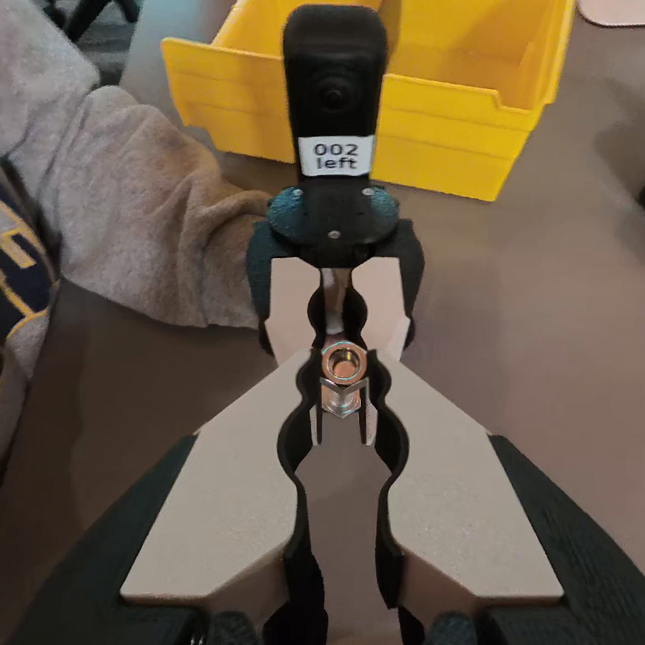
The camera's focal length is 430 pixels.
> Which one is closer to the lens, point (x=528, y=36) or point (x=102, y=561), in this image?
point (x=102, y=561)
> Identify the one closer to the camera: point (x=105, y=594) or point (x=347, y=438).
point (x=105, y=594)
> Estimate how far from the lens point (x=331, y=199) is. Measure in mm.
261 mm
